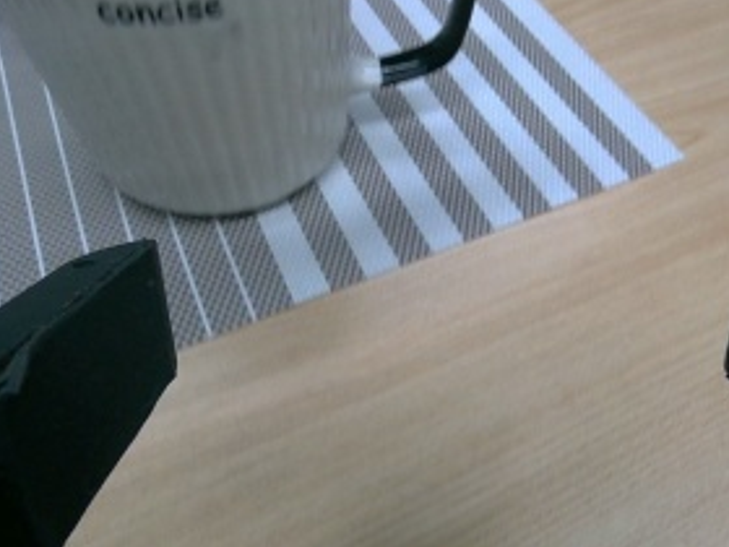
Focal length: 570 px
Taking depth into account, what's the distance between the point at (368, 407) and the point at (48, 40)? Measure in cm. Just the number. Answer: 11.4
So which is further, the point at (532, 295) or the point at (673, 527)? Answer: point at (532, 295)
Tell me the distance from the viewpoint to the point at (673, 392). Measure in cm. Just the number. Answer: 15.2
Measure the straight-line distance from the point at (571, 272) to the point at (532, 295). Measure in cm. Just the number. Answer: 1.6
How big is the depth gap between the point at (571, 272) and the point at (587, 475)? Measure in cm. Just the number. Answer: 3.2
